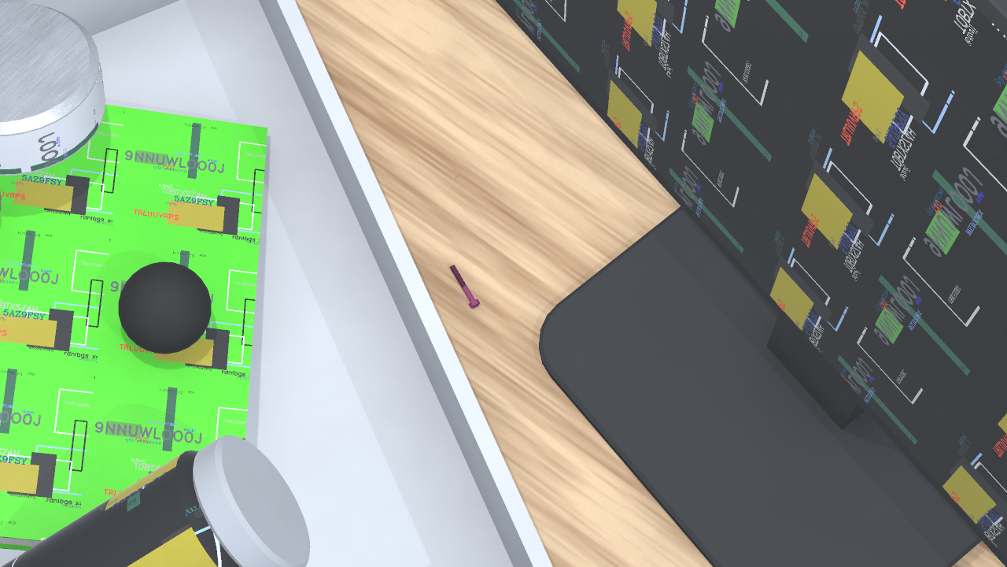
the spot at column 256, row 94 z-depth	1080 mm
the ball at column 164, row 307 depth estimate	952 mm
the bolt at column 465, row 287 depth estimate	1046 mm
the spot at column 105, row 180 depth	1021 mm
depth to the spot at column 675, row 392	1022 mm
distance from camera to the spot at column 435, row 194	1065 mm
